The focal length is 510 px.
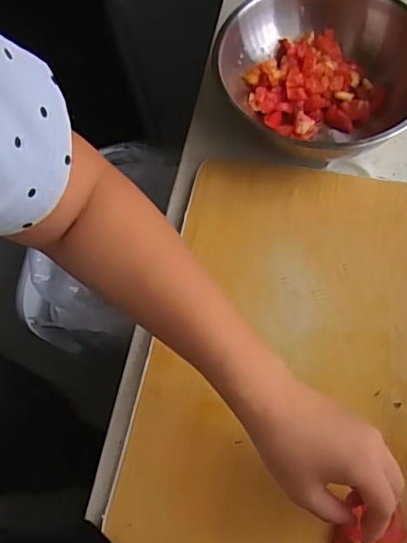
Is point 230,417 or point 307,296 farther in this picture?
point 307,296

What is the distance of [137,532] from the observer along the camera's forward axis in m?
0.40

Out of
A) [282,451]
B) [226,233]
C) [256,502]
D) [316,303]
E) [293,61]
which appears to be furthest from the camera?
[293,61]

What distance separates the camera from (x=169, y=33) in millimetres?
1017

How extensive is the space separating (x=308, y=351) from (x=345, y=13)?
0.37 m

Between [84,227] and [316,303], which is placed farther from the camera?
[316,303]

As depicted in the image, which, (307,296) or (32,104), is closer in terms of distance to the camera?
(32,104)

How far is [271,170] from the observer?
0.54m

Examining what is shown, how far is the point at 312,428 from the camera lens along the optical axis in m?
0.30

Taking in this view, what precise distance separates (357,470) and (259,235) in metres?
0.26

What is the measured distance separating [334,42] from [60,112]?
1.320ft

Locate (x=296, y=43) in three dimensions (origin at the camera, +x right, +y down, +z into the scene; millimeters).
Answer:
(110, -254, 596)

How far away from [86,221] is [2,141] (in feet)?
0.27

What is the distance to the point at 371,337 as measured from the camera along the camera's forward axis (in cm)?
44.6

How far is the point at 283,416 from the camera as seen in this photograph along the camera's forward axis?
0.31 meters

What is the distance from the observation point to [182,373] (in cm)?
43.4

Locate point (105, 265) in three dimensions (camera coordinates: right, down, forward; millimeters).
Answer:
(-61, -2, 339)

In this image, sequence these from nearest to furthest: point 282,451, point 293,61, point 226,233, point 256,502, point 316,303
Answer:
point 282,451 < point 256,502 < point 316,303 < point 226,233 < point 293,61

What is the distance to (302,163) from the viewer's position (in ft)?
1.76

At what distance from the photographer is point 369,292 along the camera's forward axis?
0.46m

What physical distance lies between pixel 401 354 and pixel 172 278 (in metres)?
0.23

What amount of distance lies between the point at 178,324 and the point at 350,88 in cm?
37.1

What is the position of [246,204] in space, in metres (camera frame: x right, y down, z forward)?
(0.045, -0.065, 0.518)
